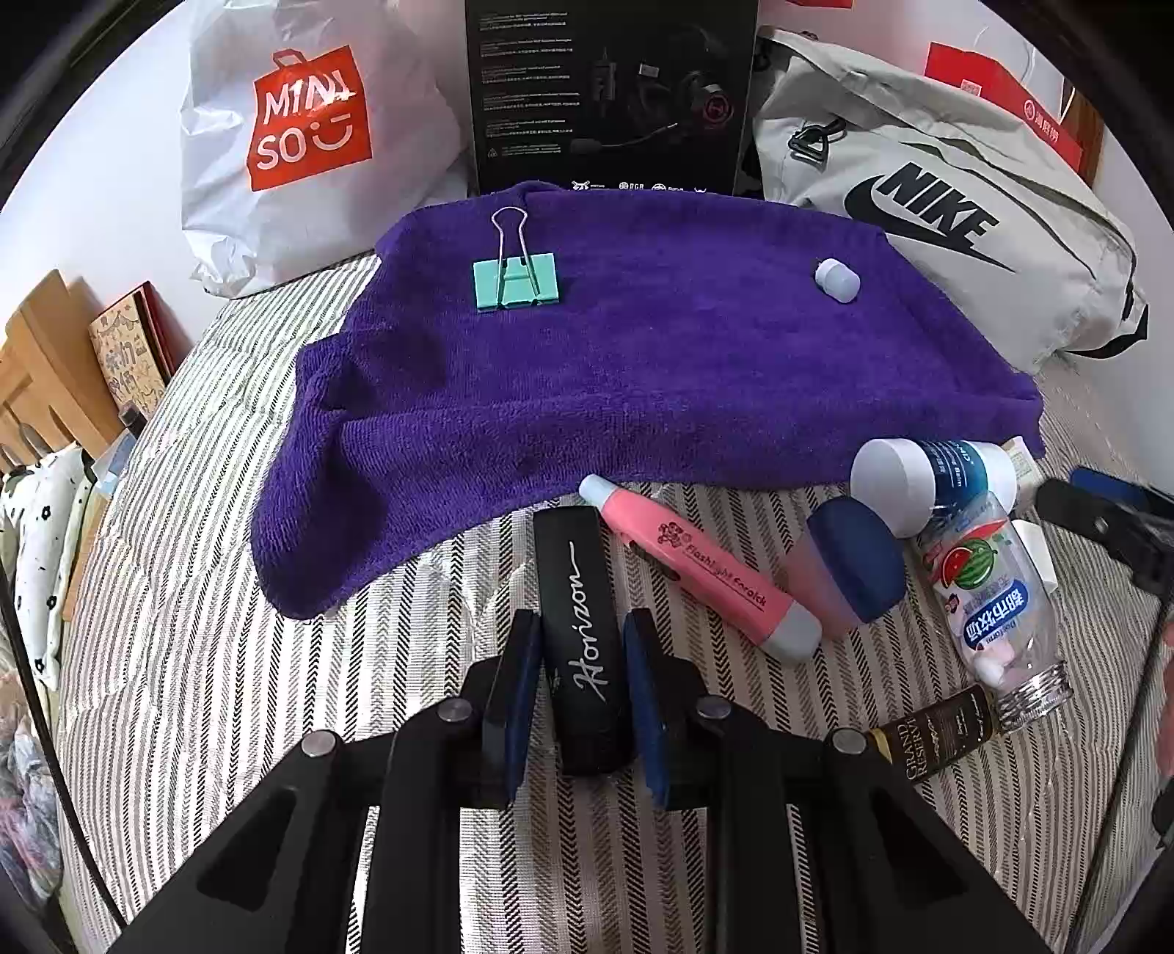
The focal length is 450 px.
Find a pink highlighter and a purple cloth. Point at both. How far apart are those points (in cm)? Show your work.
Pink highlighter: at (743, 597), depth ≈ 12.1 cm
Purple cloth: at (690, 356), depth ≈ 18.8 cm
Offset in the image plane ≈ 9.3 cm
Depth offset = 18.8 - 12.1 = 6.7 cm
Total distance = √(offset in the image plane² + depth offset²) = √(9.3² + 6.7²) = 11.5 cm
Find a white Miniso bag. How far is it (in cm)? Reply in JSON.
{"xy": [315, 166], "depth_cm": 18.2}
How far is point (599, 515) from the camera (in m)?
0.14
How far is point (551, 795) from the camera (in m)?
0.10
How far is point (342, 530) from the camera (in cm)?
12.5
